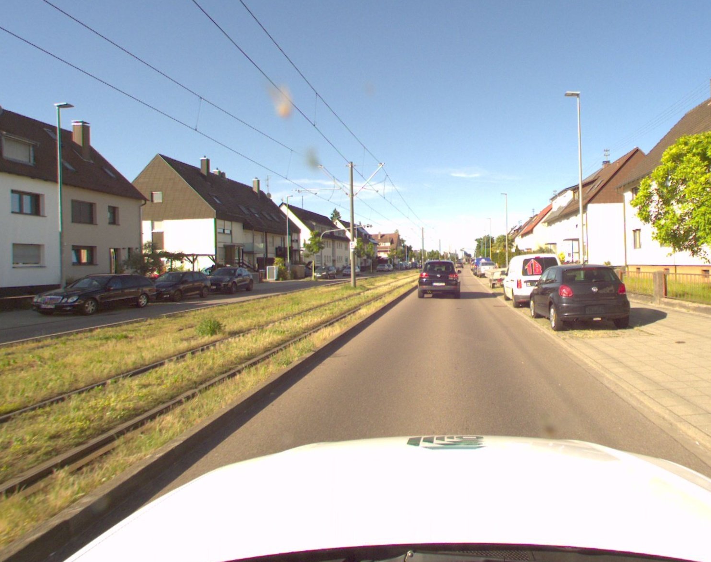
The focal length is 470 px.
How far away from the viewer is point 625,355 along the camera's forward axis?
22.3 ft

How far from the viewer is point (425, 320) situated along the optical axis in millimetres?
12637

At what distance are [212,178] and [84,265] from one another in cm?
2701

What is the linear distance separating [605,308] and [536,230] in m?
61.4

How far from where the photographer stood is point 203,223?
158 feet

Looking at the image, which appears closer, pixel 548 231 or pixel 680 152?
pixel 680 152

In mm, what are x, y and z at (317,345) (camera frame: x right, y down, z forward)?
(-600, 1140, 8849)

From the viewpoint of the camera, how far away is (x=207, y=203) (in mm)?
48582

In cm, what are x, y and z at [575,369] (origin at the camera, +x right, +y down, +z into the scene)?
(318, 127, 632)

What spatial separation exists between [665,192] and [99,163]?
37.7 m

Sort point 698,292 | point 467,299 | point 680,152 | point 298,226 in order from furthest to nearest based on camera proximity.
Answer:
point 298,226
point 467,299
point 698,292
point 680,152

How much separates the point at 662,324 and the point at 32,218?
103ft

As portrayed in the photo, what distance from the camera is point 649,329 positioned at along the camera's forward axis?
8892 mm

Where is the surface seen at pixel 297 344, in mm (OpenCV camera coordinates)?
(-990, 1158, 9192)

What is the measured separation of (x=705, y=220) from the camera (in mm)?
10385

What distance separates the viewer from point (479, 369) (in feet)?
21.8

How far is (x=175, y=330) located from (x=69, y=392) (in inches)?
233

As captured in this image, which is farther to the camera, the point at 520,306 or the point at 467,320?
the point at 520,306

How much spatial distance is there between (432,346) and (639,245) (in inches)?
1017

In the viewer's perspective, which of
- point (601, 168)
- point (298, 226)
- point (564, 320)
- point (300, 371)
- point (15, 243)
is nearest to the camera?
point (300, 371)

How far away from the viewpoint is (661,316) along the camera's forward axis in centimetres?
1026

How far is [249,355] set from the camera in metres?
8.30

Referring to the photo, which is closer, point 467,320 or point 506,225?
point 467,320
